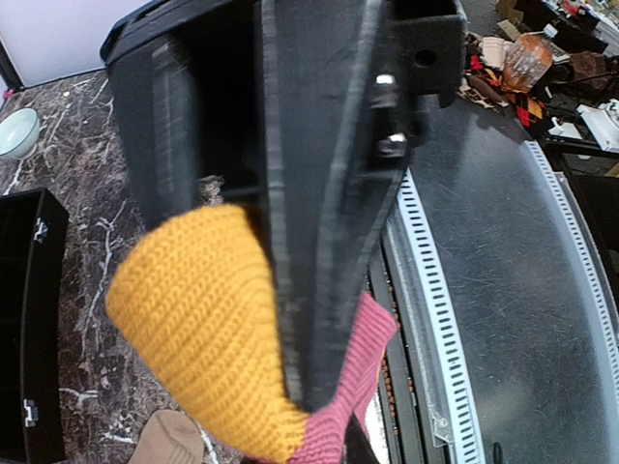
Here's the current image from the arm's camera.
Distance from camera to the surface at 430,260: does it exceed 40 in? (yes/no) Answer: no
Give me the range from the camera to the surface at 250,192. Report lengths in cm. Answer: 10.6 cm
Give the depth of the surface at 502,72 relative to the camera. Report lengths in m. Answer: 0.625 m
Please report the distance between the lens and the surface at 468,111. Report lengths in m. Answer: 0.600 m
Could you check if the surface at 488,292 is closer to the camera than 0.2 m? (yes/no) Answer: no
